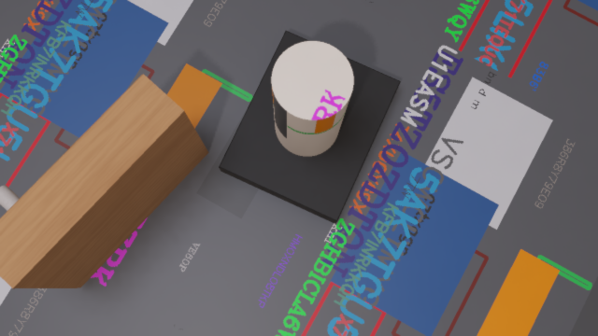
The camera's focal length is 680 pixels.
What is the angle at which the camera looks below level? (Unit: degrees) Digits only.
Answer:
80
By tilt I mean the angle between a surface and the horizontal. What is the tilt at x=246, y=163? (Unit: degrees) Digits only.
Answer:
0
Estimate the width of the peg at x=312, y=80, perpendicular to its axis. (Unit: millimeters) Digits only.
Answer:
29
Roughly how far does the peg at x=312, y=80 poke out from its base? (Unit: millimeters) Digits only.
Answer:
67
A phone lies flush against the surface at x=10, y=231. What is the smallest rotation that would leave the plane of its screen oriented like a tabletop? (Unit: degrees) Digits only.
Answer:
0
